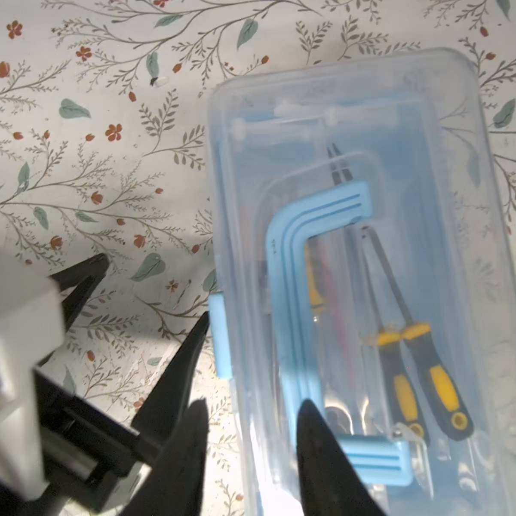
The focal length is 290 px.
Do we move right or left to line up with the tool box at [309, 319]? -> right
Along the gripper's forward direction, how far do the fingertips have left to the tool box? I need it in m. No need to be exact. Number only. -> 0.05
